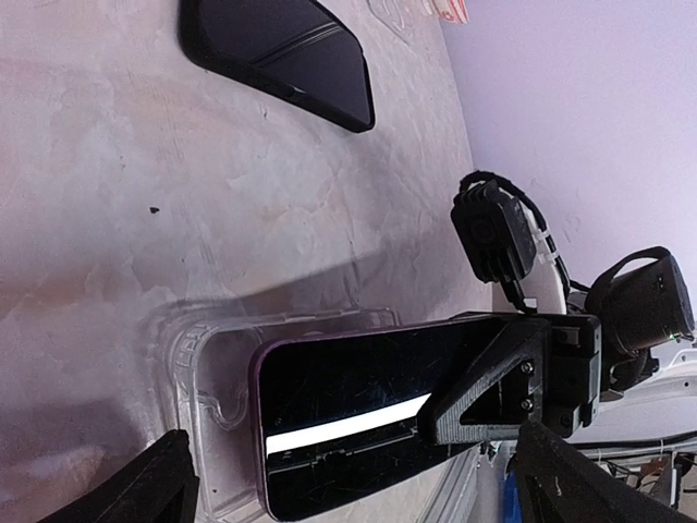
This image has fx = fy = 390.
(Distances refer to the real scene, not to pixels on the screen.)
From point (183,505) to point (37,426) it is 4 centimetres.
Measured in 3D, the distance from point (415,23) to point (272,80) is 40 centimetres.
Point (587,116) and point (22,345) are 80 centimetres apart.
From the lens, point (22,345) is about 7 centimetres away.
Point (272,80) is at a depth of 16 centimetres.
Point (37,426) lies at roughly 7 centimetres from the camera.
